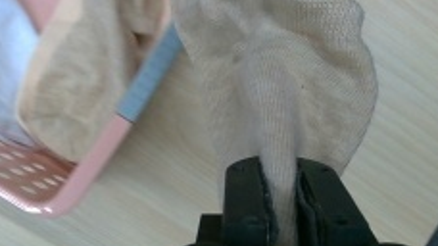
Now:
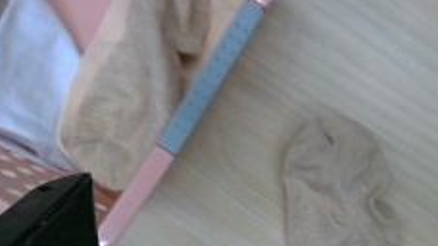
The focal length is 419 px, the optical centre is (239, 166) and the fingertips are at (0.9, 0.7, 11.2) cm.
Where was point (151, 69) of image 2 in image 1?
[108, 47]
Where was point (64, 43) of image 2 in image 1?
[21, 22]
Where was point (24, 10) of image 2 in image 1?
out of view
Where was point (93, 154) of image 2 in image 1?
[51, 128]
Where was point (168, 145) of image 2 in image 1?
[125, 112]
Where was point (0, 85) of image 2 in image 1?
out of view
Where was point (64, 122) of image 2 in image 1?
[22, 97]
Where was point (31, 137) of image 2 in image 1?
out of view
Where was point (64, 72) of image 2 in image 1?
[21, 50]
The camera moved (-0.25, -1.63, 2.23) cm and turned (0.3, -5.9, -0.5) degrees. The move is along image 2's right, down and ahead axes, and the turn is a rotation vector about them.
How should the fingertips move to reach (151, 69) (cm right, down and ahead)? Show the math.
Same point in image 1: (108, 47)
Lens distortion: small, but the parallax is too slight for a reliable depth
Depth ≈ 23.2 cm
Right of the camera = (x - centre x) · depth / focal length = (151 - 239) · 23.2 / 419 = -4.9 cm
Down from the camera = (y - centre y) · depth / focal length = (69 - 166) · 23.2 / 419 = -5.4 cm
From the fingertips = (right, down, depth) - fingertips = (-4.9, -5.4, 23.2) - (0.9, 0.7, 11.2) = (-5.8, -6.1, 12.0) cm
Is that point where the fingertips would close? no
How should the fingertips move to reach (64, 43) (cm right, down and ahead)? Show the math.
Same point in image 1: (21, 22)
Lens distortion: small
Corrected for the turn = (21, 22) rotated by (-0.3, 5.9, 0.5) degrees = (75, 29)
Shift in y = 29 - 43 = -14 px
Pixels from centre = 29 - 166 = -137 px
Depth = (focal length · move down - pixels from centre · move ahead) / shift = (419 · (-1.63) - (-137) · 2.23) / (-14) = (-682.97 - (-305.51)) / (-14) = -377.46 / (-14) = 27.0 cm
Right of the camera = (x - centre x) · depth / focal length = (64 - 239) · 27.0 / 419 = -11.3 cm
Down from the camera = (y - centre y) · depth / focal length = (43 - 166) · 27.0 / 419 = -7.9 cm
From the fingertips = (right, down, depth) - fingertips = (-11.3, -7.9, 27.0) - (0.9, 0.7, 11.2) = (-12.2, -8.6, 15.8) cm
Is that point where the fingertips would close? no
